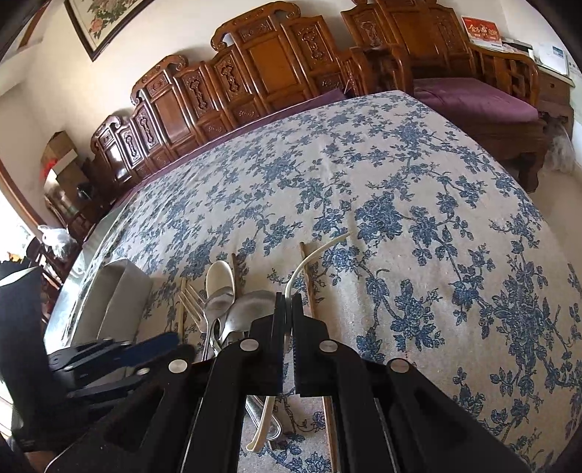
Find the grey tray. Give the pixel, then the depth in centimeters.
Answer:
(119, 295), 23.3 centimeters

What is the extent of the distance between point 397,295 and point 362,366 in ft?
0.373

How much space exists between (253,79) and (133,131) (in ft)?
3.218

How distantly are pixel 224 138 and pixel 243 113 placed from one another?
0.645ft

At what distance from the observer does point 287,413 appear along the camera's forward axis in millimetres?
129

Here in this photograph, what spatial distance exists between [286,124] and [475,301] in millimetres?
543

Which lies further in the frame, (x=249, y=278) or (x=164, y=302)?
(x=164, y=302)

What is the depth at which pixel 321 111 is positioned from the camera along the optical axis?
1.675ft

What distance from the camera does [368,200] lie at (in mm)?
244

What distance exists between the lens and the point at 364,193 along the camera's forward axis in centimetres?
25.3

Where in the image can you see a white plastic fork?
[308, 258]

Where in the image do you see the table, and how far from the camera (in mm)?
(400, 202), 223 mm

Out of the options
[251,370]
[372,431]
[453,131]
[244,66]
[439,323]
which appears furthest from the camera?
[244,66]

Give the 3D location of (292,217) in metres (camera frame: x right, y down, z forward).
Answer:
(0.002, -0.023, 0.272)

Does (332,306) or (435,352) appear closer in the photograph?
(435,352)

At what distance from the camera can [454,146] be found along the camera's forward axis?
25.1cm

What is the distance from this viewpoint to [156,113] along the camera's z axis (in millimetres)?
1164

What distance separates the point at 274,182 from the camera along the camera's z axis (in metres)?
0.339

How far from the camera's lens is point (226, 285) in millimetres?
222

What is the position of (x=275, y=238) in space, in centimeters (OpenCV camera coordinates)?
(-1.8, 0.3, 25.9)
